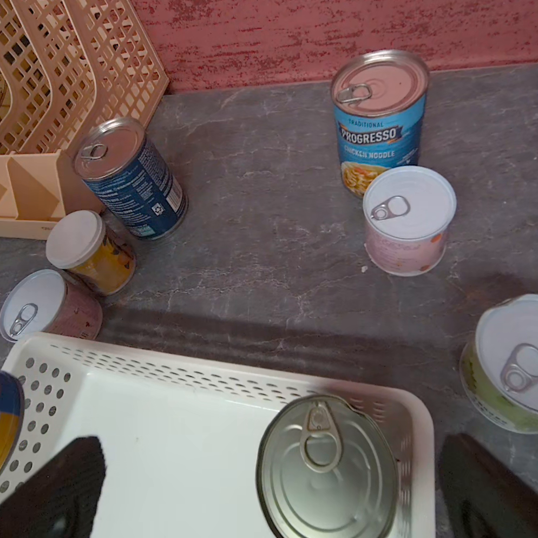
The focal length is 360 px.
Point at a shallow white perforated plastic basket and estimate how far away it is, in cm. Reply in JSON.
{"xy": [179, 415], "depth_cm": 33.4}
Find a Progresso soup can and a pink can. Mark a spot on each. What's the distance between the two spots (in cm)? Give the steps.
Progresso soup can: at (378, 89), depth ~ 32.8 cm
Pink can: at (410, 197), depth ~ 32.0 cm
Offset in the image plane ~ 9.5 cm
Depth offset = 32.8 - 32.0 = 0.8 cm
Distance = sqrt(offset in the image plane**2 + depth offset**2) = sqrt(9.5**2 + 0.8**2) = 9.5 cm
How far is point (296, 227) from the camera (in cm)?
41.1
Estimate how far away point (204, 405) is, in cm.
33.4
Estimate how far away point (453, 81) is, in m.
0.458
